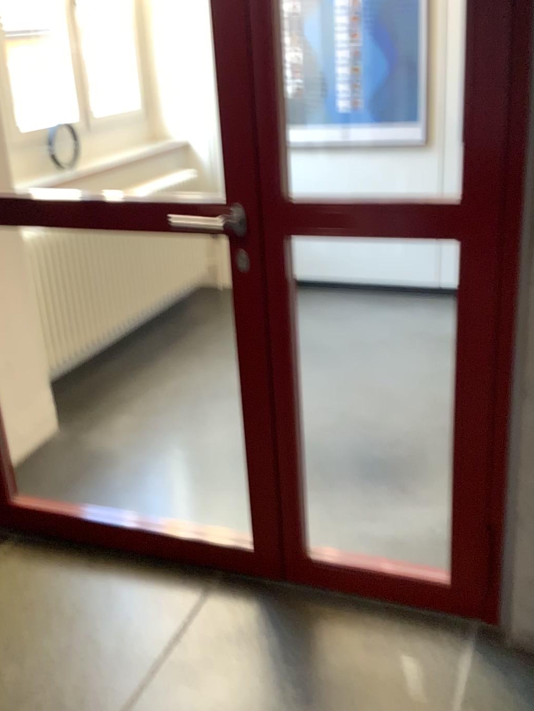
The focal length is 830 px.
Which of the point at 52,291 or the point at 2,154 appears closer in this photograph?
the point at 2,154

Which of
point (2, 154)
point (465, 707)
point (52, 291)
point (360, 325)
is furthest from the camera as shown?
point (360, 325)

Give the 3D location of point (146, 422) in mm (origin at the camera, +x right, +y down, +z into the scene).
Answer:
(-491, 276, 3371)

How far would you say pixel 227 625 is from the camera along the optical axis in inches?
86.9

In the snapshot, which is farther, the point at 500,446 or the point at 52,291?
the point at 52,291

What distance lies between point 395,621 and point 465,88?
134cm

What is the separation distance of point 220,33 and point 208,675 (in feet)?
4.97

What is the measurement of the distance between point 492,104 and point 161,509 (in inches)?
65.6

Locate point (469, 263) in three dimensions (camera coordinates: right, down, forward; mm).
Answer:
(444, -201, 1830)

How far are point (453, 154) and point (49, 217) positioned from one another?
975 millimetres

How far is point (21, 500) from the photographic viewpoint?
8.82 ft

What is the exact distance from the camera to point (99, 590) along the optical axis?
2.38m

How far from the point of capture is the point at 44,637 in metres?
2.20

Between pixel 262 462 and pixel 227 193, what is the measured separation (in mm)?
723

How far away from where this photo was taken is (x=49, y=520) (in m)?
2.64

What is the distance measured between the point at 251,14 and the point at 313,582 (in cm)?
147

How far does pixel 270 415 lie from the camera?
7.15 feet

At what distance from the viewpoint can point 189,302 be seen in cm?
476

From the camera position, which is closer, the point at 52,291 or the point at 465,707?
the point at 465,707

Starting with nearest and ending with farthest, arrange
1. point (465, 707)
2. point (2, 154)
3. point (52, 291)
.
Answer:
1. point (465, 707)
2. point (2, 154)
3. point (52, 291)

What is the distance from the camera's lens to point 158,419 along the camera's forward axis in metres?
3.40

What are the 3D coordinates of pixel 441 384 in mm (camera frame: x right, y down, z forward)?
(759, 126, 3605)

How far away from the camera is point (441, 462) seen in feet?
9.66
